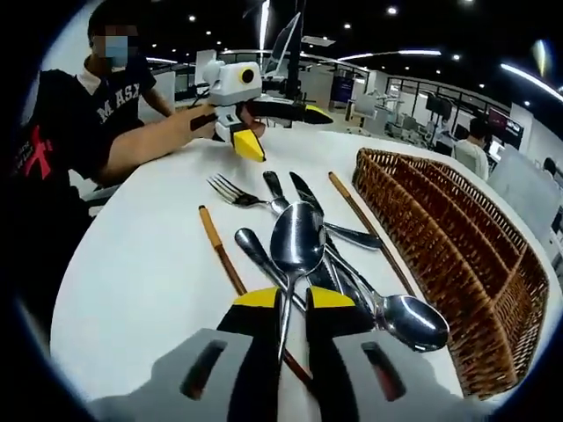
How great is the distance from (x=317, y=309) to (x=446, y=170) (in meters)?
0.395

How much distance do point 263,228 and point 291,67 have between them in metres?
0.643

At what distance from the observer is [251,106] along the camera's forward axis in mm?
261

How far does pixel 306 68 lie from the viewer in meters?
3.799

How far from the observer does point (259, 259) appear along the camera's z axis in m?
0.144

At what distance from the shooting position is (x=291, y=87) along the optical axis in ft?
1.899

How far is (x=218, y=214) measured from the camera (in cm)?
18.6

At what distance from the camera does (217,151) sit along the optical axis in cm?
32.4

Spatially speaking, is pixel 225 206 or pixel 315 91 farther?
pixel 315 91

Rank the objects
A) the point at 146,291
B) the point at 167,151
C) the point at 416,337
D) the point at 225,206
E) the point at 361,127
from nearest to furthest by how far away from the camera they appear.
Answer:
the point at 416,337 < the point at 146,291 < the point at 225,206 < the point at 167,151 < the point at 361,127

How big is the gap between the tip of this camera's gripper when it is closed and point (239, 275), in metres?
0.051

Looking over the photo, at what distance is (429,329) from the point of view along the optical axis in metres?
0.080

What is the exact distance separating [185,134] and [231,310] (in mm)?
327

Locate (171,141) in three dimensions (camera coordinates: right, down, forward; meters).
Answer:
(-0.228, -0.131, 0.286)

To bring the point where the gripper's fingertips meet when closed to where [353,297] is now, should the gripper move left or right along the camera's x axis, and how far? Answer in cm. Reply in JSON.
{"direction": "right", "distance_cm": 3.4}

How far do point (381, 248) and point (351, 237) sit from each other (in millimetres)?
33

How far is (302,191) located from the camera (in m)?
0.230

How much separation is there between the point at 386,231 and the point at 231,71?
28.6 cm

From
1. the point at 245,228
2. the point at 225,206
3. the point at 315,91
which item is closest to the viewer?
the point at 245,228

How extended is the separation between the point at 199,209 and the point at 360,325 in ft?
0.607

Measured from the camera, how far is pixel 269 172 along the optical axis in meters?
0.257

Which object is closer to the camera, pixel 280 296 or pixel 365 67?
pixel 280 296

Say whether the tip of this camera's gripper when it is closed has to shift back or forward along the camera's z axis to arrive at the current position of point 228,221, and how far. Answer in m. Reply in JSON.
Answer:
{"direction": "forward", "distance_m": 0.053}

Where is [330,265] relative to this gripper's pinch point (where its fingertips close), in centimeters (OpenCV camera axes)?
(2.0, -1.3, 1.2)

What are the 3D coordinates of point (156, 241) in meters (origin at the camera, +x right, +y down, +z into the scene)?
(-0.132, 0.030, 0.147)

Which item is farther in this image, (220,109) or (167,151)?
(167,151)

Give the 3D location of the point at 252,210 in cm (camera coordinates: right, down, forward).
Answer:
(-4.1, 0.0, 19.7)
